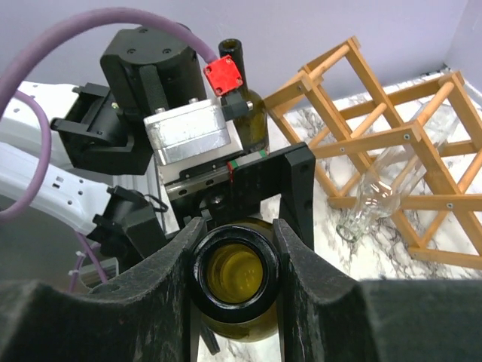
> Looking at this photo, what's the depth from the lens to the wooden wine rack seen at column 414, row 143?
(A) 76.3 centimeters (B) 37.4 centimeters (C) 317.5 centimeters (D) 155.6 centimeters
B
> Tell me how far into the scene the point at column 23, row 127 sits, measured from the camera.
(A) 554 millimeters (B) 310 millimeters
B
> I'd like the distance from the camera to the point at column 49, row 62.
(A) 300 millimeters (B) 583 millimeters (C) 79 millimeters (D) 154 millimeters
B
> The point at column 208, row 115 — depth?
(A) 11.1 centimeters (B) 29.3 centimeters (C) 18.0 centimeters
C
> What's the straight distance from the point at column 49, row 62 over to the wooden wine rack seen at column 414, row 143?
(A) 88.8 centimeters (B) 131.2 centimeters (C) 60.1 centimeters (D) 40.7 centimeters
C
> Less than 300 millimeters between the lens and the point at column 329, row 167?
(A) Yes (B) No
B
